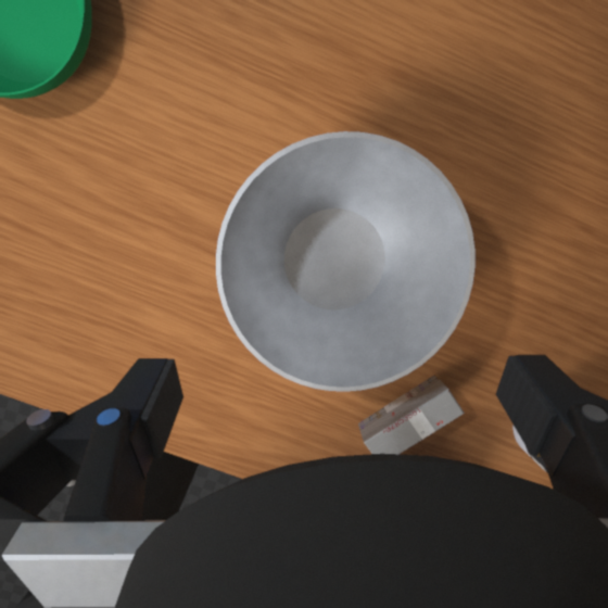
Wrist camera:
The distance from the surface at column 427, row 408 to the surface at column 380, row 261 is 10.7 cm.
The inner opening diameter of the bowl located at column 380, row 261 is 13.2 cm.
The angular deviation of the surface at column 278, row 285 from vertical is 32 deg.
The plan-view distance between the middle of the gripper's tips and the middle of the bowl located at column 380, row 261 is 2.4 cm.
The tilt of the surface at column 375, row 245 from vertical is 90 deg.
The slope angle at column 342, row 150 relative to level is 71 deg.
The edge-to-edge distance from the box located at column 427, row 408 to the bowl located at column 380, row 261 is 5.6 cm.
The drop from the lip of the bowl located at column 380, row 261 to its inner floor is 6.4 cm.
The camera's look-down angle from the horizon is 79 deg.
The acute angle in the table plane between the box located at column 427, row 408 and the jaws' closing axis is 34 deg.
